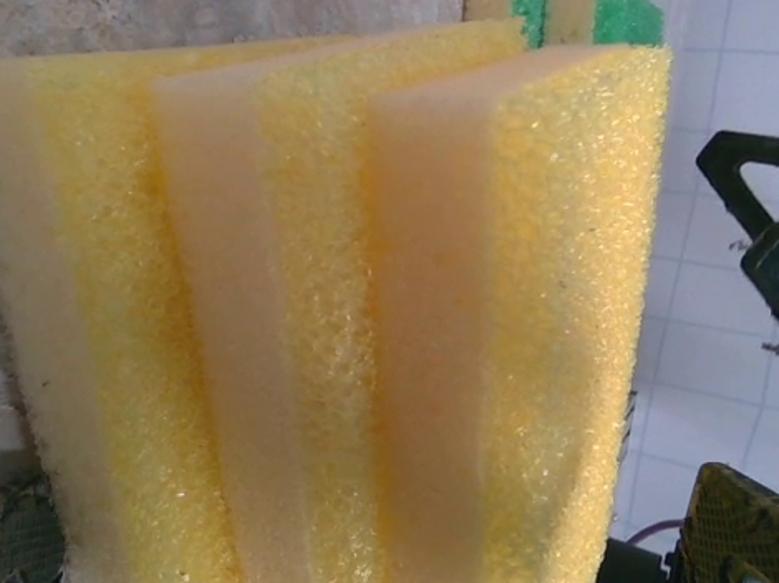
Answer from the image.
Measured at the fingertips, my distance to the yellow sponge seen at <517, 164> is 0.05 metres.
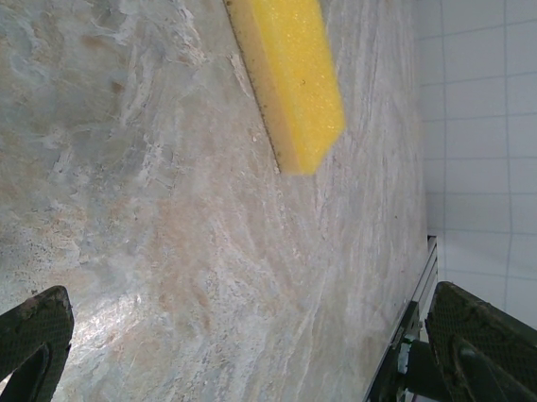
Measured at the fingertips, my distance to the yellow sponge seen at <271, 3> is 0.15 metres.
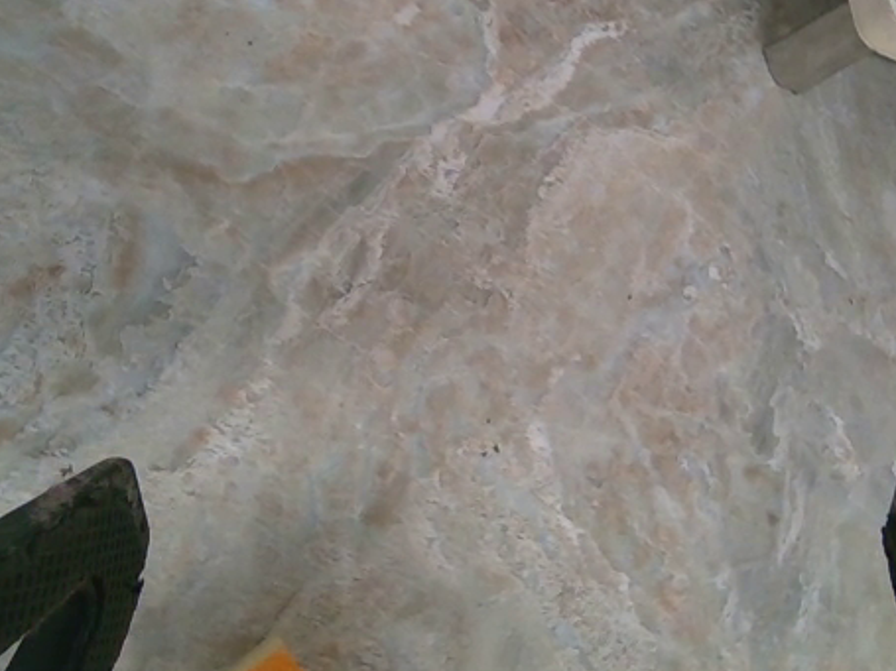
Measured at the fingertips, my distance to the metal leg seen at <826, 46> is 0.29 metres.
